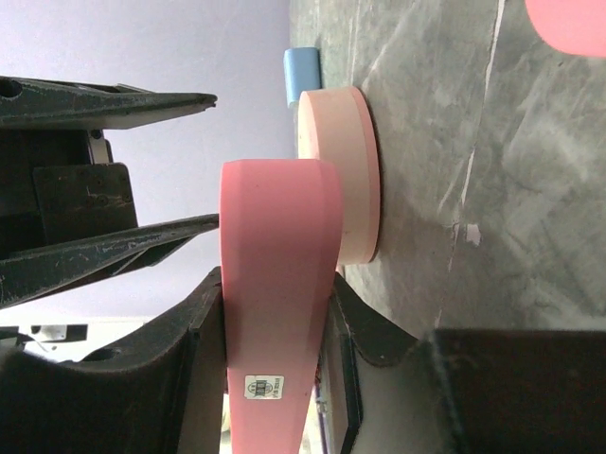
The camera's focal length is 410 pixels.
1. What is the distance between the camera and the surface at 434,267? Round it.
Around 14 cm
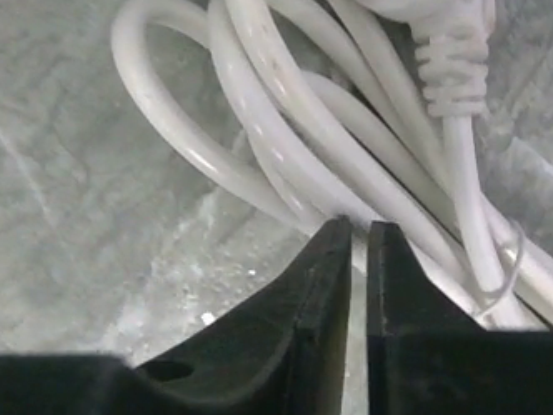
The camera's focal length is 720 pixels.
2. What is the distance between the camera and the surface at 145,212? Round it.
Around 19 cm
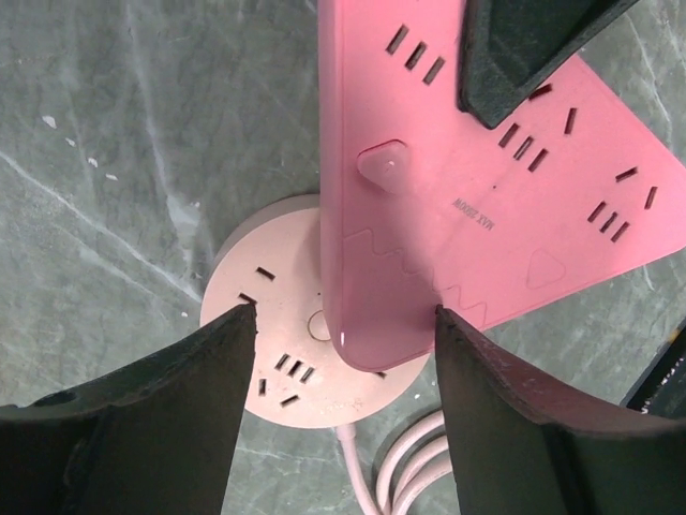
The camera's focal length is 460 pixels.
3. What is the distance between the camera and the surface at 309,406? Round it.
Around 21 cm
